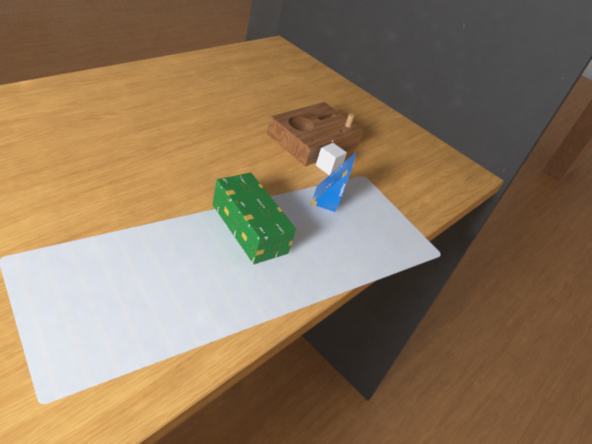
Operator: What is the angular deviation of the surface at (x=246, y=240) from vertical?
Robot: Around 0 deg.
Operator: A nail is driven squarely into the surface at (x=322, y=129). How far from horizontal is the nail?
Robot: Around 90 deg.
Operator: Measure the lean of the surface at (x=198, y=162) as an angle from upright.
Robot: Around 90 deg.
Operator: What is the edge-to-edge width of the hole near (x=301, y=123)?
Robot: Around 4.8 cm.
